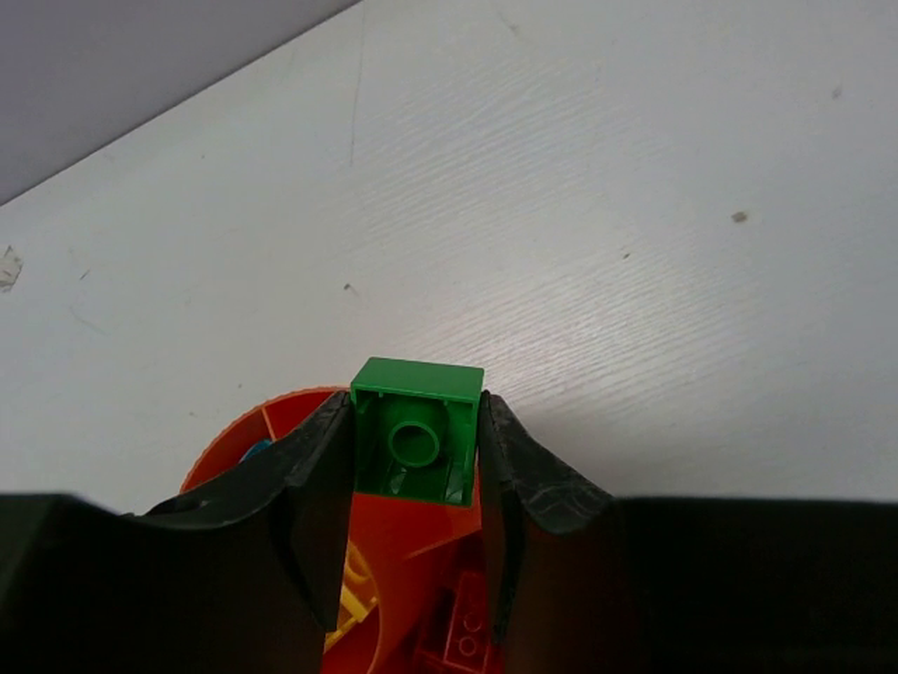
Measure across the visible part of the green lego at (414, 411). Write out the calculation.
Physical span ≈ 3.4 cm
Opposite edges: (406, 497), (419, 363)
Span in the image = sqrt((419 - 406)^2 + (497 - 363)^2) = 135 px
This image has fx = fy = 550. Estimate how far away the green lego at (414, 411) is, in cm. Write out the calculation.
Distance = focal length * physical span / span in the image = 550 * 3.4 / 135 = 13.9 cm
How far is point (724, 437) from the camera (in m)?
0.257
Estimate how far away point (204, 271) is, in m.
0.345
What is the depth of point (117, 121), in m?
0.370
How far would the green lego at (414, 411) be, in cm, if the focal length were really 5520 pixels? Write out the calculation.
Distance = focal length * physical span / span in the image = 5520 * 3.4 / 135 = 139.0 cm
